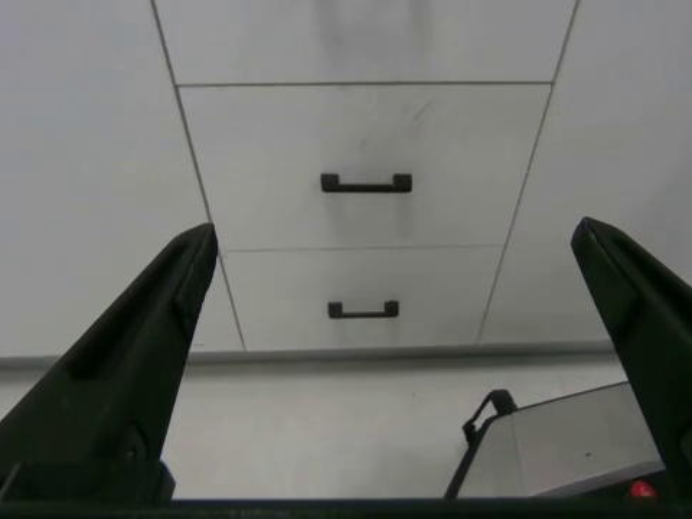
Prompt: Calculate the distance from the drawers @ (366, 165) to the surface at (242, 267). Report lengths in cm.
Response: About 21.9 cm

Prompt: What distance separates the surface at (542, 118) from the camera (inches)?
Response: About 19.4 in

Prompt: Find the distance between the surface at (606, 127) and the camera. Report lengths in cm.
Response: About 49.8 cm

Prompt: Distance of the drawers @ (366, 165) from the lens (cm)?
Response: About 52.6 cm

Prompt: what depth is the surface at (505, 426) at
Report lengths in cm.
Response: About 51.4 cm

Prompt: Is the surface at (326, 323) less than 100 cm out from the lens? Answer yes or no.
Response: Yes

